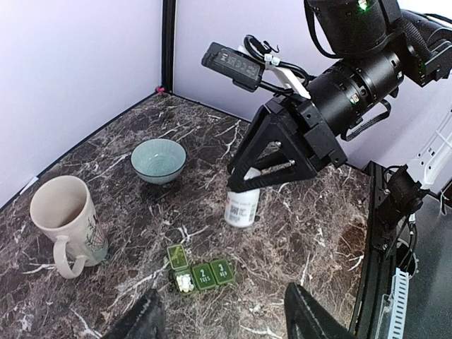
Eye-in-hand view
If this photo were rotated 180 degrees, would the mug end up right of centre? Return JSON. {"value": "yes"}
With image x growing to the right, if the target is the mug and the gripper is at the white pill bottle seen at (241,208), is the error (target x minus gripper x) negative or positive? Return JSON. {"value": "negative"}
